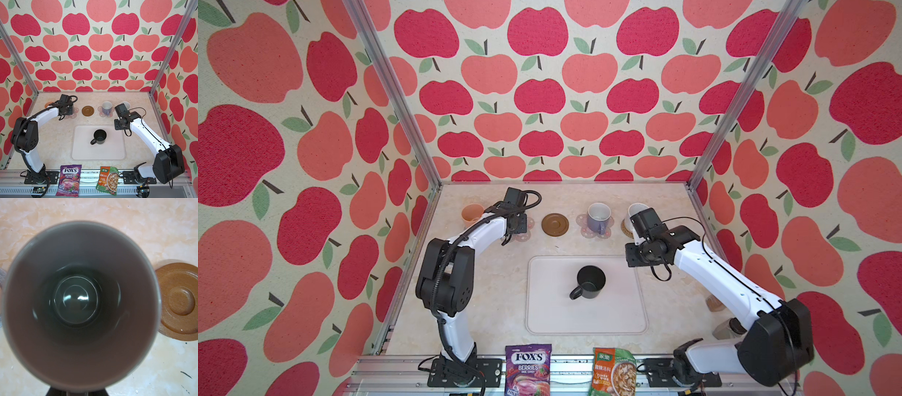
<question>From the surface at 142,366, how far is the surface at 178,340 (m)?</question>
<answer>0.066</answer>
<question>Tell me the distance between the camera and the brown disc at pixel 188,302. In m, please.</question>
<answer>0.199</answer>
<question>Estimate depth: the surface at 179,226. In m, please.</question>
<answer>0.218</answer>
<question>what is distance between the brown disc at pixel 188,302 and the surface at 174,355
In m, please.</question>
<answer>0.078</answer>
